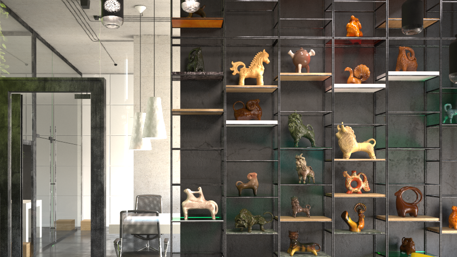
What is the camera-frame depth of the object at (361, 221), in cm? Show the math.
Edges: (358, 203), (358, 231)
Physical size parallel to the image plane: about 27.2 cm
Size in the image = 231 - 203 = 28 px
Focal length: about 460 px
Depth = focal length * physical size / size in the image = 460 * 27.2 / 28 = 446.9 cm
